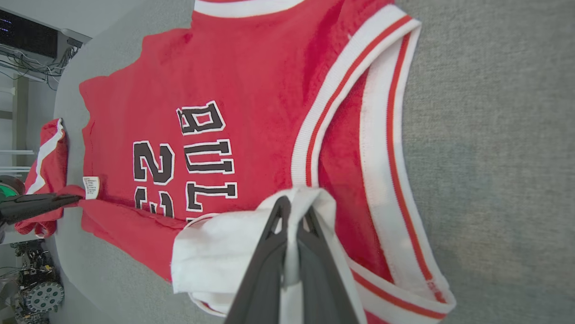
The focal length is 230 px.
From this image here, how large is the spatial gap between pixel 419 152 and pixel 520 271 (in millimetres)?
70

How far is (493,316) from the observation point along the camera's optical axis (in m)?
0.101

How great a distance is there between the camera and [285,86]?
6.10 inches

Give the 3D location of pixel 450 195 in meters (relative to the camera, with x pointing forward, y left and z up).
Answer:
(0.115, -0.082, -0.017)

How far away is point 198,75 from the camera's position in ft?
0.668

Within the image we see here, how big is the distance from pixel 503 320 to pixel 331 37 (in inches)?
6.71

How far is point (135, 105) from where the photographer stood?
0.262 meters

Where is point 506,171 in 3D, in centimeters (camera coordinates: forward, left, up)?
(10.5, -10.2, -0.4)

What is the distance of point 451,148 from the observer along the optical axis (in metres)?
0.117

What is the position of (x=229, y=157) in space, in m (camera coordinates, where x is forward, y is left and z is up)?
(0.185, 0.046, 0.003)

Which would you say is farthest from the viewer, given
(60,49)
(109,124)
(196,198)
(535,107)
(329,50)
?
(60,49)

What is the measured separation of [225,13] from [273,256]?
0.186 m

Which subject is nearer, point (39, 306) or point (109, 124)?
point (109, 124)

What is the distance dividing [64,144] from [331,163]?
0.482 m

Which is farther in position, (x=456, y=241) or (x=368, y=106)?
(x=368, y=106)

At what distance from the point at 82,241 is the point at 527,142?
0.531 meters

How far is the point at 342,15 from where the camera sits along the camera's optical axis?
135mm

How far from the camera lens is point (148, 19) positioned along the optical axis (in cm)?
30.0

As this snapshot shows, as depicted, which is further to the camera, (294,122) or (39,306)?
(39,306)

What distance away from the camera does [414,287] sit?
115 mm

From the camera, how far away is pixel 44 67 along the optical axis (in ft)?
4.600

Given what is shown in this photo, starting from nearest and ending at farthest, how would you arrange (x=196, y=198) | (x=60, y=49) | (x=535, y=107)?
1. (x=535, y=107)
2. (x=196, y=198)
3. (x=60, y=49)

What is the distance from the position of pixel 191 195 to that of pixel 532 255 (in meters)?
0.223
